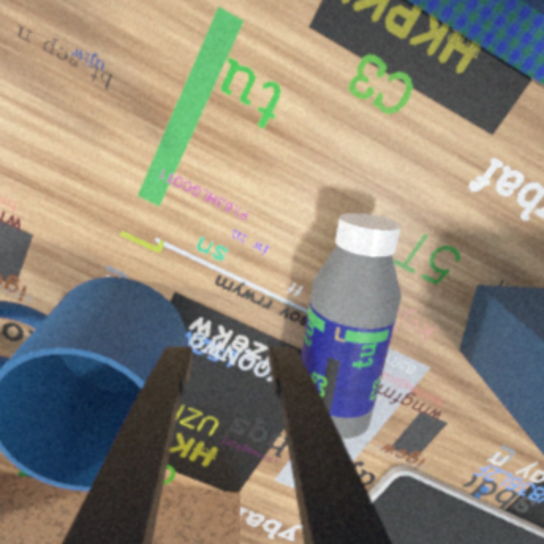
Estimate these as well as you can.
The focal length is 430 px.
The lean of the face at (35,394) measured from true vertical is 0 degrees.
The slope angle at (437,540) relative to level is 0 degrees.
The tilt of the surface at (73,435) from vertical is 0 degrees.
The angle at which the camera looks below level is 66 degrees.
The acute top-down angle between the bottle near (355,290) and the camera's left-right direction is 84 degrees.
